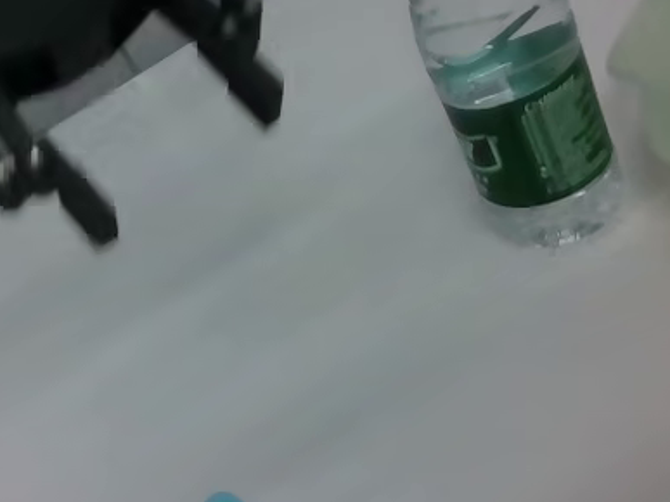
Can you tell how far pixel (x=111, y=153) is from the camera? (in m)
Around 0.718 m.
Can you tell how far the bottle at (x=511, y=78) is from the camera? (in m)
Around 0.410 m.
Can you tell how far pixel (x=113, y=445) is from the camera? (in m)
Around 0.486 m.
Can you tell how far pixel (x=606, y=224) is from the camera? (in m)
Around 0.465 m.
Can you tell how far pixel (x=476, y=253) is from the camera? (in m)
Around 0.485 m.
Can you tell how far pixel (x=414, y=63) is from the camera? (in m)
Around 0.639 m.
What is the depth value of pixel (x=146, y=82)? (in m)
It's about 0.785 m away.
